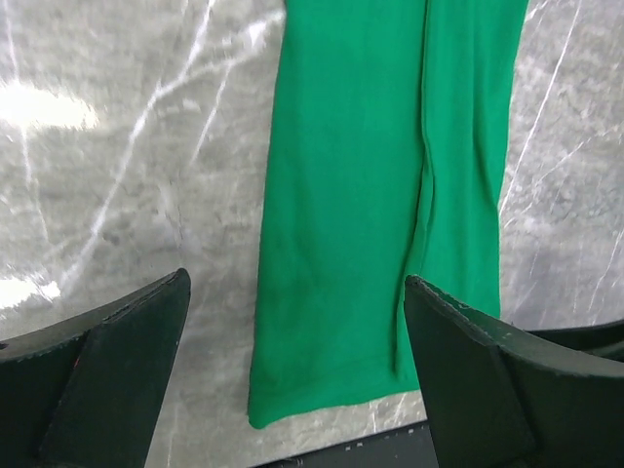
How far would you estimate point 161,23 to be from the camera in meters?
0.19

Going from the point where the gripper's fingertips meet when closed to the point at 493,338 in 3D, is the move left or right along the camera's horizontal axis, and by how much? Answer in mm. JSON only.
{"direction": "right", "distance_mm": 46}

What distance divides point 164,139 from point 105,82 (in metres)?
0.04

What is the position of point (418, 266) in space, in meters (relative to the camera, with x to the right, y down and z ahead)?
(0.081, 0.023, 0.286)

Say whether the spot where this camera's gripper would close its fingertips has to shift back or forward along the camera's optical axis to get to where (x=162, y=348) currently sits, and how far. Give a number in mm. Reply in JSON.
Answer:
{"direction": "back", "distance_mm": 26}

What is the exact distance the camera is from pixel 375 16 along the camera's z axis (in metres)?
0.25

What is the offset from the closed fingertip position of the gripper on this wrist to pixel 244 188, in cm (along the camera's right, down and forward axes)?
(-3.2, -4.5, 7.0)

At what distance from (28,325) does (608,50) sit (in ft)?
1.82

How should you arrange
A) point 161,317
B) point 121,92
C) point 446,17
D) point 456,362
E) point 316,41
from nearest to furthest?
point 456,362, point 161,317, point 121,92, point 316,41, point 446,17

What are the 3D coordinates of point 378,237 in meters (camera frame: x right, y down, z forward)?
(0.048, 0.001, 0.270)

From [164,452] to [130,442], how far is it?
134mm

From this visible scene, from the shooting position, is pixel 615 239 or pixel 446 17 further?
pixel 615 239

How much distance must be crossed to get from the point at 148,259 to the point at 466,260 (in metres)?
0.24

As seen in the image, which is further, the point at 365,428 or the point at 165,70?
the point at 365,428

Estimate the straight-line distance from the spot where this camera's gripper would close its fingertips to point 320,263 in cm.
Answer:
10.0

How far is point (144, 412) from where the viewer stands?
0.366ft

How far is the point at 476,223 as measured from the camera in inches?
12.30

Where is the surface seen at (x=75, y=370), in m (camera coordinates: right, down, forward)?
(-0.049, 0.028, 0.079)

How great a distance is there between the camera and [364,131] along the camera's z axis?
0.826ft

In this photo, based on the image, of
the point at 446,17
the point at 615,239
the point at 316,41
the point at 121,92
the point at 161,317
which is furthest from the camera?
the point at 615,239

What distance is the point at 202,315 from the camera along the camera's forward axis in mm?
215

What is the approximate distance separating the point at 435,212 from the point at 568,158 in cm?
20.5

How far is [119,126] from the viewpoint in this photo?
0.18m

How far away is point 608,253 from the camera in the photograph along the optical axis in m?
0.45

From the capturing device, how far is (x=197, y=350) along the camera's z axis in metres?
0.22

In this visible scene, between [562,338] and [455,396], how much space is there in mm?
281

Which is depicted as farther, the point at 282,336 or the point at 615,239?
the point at 615,239
